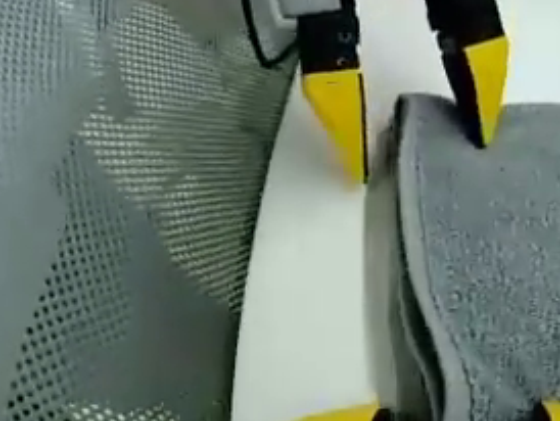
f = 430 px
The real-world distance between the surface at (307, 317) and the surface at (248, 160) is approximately 8 cm.
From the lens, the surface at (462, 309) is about 13 cm away.
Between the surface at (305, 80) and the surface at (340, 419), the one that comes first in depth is the surface at (340, 419).
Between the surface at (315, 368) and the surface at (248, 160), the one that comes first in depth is the surface at (315, 368).
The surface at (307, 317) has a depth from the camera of 15 cm.
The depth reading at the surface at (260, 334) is 15 cm.
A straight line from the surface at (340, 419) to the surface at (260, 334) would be 5 cm long.
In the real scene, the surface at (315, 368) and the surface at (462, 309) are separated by 5 cm, point to point.
